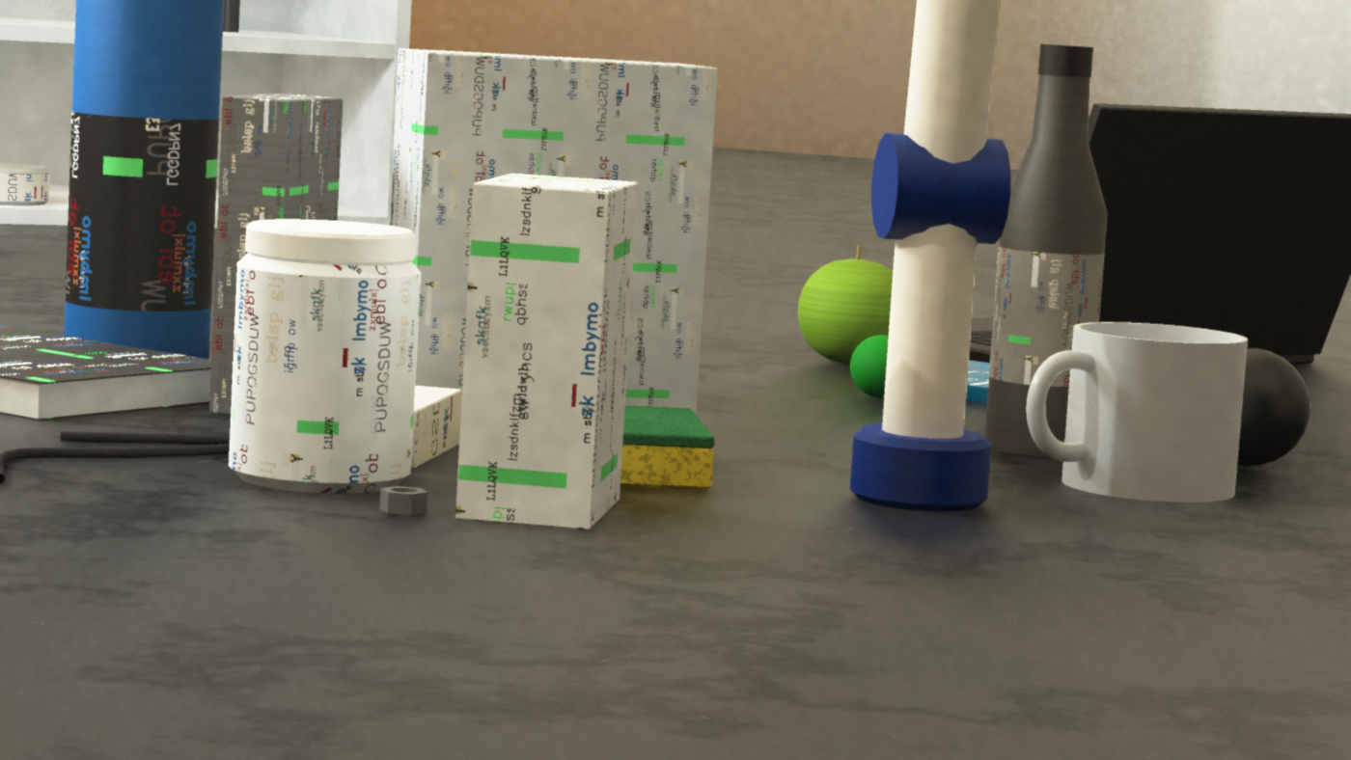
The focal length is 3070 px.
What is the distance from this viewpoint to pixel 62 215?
2.870m

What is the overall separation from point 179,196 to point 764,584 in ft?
2.158

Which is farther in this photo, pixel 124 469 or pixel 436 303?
pixel 436 303

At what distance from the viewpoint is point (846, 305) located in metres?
2.092

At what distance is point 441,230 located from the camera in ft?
5.455

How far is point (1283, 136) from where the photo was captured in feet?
7.137

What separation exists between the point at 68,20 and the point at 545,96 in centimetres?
161.0

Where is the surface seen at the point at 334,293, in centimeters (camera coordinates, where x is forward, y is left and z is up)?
(144.4, 16.1, 4.1)

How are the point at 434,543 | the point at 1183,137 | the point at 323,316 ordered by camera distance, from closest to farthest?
the point at 434,543
the point at 323,316
the point at 1183,137

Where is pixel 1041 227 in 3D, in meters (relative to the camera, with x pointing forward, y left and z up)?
(1.720, -0.205, 0.086)

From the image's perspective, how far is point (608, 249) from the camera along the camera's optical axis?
139.6 cm

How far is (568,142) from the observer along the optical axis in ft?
5.513

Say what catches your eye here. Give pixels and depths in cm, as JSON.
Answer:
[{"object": "laptop", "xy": [1222, 223], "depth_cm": 218.3}, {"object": "bottle", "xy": [1046, 253], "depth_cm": 172.0}]

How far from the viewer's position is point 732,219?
3493 mm

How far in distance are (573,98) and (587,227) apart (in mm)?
303

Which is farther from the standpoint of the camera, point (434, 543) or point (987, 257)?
point (987, 257)

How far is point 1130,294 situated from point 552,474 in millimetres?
858

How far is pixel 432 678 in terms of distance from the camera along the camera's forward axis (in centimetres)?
108.4
